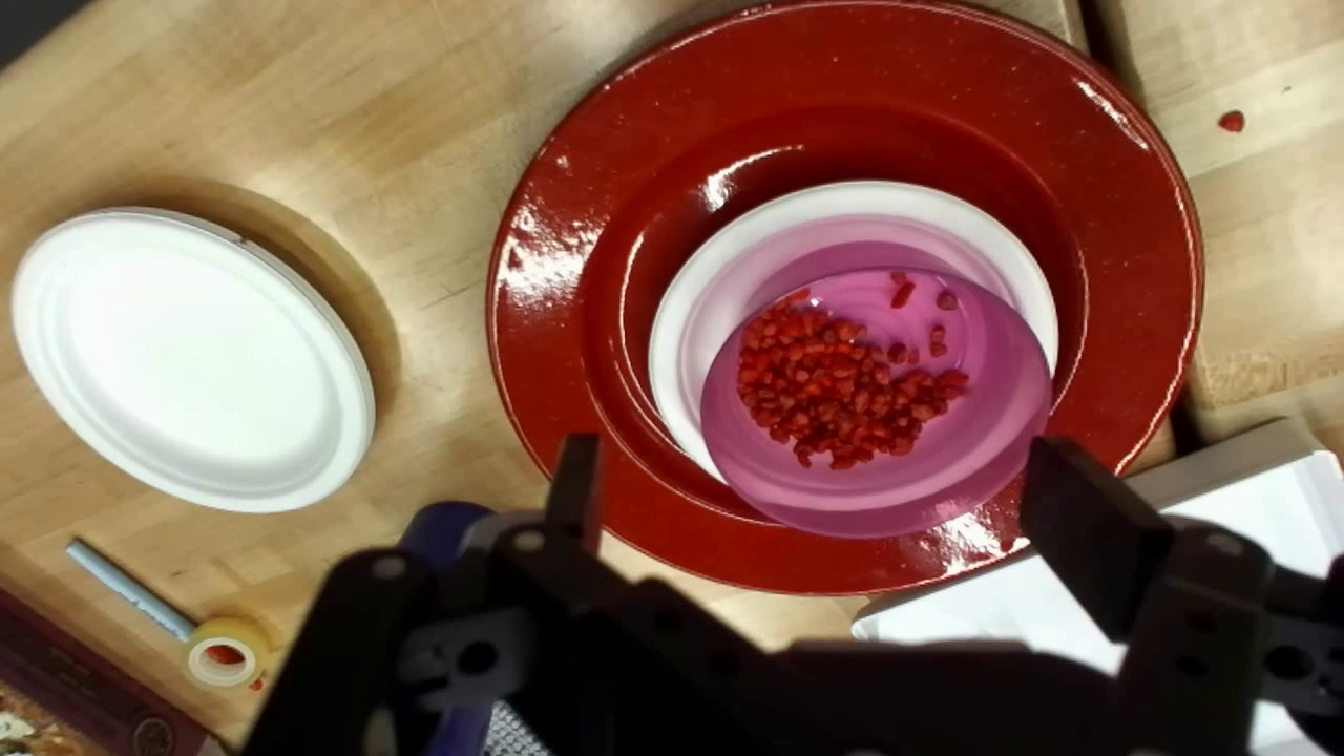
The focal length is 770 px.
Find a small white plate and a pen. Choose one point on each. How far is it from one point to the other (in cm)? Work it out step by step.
Small white plate: pixel (861, 197), depth ≈ 25.9 cm
Pen: pixel (131, 588), depth ≈ 44.8 cm
Gap across the image ≈ 42.0 cm
Depth gap = 44.8 - 25.9 = 18.9 cm
Straight-line distance = √(gap across the image² + depth gap²) = √(42.0² + 18.9²) = 46.1 cm
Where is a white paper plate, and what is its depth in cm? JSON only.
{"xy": [201, 358], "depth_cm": 34.1}
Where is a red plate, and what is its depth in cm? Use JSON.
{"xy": [630, 138], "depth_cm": 25.7}
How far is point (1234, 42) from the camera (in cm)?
23.6
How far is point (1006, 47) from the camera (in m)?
0.227
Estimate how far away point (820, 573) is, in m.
0.359
